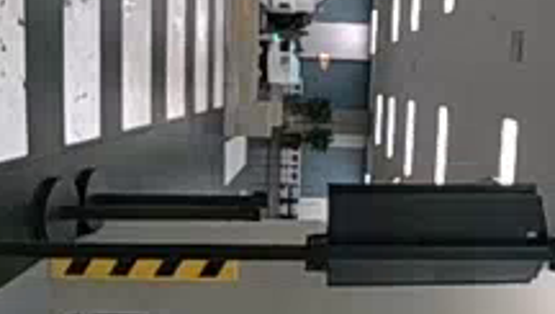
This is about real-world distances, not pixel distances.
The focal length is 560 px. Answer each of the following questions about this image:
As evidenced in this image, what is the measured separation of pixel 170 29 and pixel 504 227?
304.9 centimetres

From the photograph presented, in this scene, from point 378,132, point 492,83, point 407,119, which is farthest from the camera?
point 378,132

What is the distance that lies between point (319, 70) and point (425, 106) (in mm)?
3910

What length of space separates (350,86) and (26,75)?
29.571 feet

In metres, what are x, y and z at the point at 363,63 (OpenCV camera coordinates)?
(1.709, -1.841, 10.730)

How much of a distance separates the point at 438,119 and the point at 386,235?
5.138 metres

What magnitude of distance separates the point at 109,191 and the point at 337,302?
135.9cm

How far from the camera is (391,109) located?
9.505m

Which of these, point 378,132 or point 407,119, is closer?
point 407,119

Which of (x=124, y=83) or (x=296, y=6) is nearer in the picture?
(x=124, y=83)

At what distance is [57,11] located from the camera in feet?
7.858

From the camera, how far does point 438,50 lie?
6566mm

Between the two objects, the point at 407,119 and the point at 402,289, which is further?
the point at 407,119

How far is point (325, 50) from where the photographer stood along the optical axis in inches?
420.30

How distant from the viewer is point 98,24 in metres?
2.808

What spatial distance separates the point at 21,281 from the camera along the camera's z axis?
2.230 metres

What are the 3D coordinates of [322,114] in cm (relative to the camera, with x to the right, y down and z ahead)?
(89.5, -81.5, 1062.6)

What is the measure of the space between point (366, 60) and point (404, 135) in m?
2.814

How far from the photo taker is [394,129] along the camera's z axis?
9024mm

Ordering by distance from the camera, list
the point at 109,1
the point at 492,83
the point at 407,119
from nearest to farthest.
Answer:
the point at 109,1
the point at 492,83
the point at 407,119

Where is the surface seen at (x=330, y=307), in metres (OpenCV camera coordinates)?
(0.234, 0.643, 2.390)

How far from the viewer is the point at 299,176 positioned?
10.912m

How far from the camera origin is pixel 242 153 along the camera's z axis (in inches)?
311.13
